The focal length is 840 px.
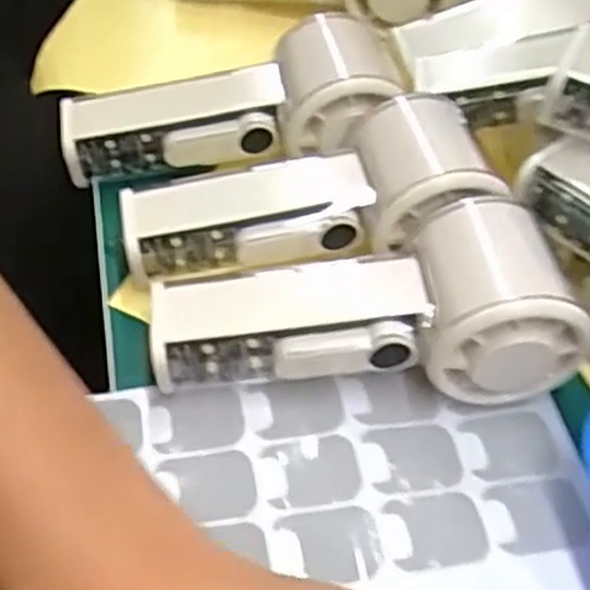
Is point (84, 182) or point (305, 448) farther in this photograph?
point (84, 182)

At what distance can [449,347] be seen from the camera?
0.957ft

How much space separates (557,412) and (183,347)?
14.1cm

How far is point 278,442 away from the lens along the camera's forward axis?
304mm

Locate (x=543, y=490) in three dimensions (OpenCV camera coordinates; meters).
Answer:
(0.086, 0.068, 0.304)

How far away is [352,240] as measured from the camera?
33.8 cm

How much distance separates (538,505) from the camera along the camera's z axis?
0.987ft

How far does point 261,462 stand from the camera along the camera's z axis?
30.0cm

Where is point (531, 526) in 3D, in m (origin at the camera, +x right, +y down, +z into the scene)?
(0.079, 0.078, 0.296)

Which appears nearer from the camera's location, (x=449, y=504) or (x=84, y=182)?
(x=449, y=504)

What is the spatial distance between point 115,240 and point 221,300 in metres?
0.072

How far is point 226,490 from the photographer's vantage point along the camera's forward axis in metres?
0.294

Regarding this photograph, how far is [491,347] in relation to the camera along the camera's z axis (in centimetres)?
28.9

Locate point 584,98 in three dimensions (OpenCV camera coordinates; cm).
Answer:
(10.7, -7.3, 31.3)

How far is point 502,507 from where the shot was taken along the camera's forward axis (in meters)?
0.299

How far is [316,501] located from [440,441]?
0.051m

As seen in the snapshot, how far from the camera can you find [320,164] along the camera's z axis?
1.125ft

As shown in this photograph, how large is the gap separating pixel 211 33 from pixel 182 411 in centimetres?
25.8

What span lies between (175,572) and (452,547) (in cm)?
12.3

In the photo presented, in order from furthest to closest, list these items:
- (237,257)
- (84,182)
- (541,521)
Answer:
1. (84,182)
2. (237,257)
3. (541,521)

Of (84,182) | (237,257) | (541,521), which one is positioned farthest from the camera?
(84,182)

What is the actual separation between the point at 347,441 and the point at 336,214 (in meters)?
0.089

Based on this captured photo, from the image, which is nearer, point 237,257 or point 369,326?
point 369,326
